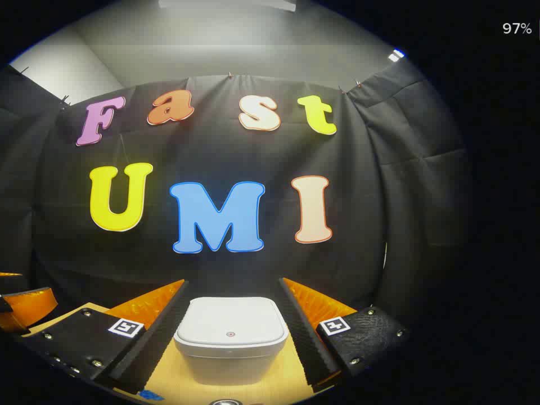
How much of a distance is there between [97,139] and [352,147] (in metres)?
1.23

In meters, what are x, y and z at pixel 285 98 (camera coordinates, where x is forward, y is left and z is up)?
(0.777, -0.106, 0.596)

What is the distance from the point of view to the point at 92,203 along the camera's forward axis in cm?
45.4

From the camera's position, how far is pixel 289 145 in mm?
729

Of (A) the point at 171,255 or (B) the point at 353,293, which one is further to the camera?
(B) the point at 353,293

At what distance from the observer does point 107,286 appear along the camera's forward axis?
1.425 ft

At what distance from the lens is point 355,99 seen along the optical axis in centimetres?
90.0

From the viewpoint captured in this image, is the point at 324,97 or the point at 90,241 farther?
the point at 324,97

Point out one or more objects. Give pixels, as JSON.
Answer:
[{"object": "wooden table", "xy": [283, 377]}, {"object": "white desktop bin", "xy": [230, 337]}]

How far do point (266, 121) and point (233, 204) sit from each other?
17.14 inches

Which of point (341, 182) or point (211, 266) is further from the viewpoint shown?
point (341, 182)

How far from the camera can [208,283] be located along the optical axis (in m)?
0.58

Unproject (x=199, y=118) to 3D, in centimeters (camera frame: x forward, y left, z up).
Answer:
(63.9, 27.9, 40.8)

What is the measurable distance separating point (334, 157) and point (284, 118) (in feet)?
0.99

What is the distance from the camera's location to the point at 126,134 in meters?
0.53

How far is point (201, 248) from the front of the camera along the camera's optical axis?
23.02 inches

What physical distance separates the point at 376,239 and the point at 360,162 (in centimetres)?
42.2

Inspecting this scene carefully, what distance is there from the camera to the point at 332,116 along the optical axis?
839 millimetres
